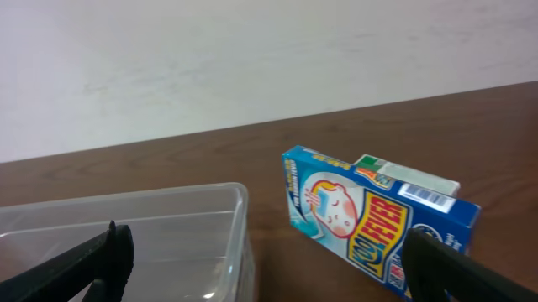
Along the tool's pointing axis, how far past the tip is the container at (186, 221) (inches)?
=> 6.0 inches
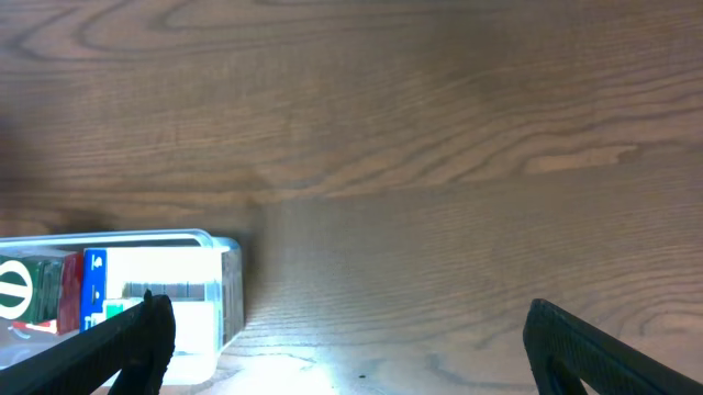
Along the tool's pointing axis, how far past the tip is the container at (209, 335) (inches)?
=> 6.9 inches
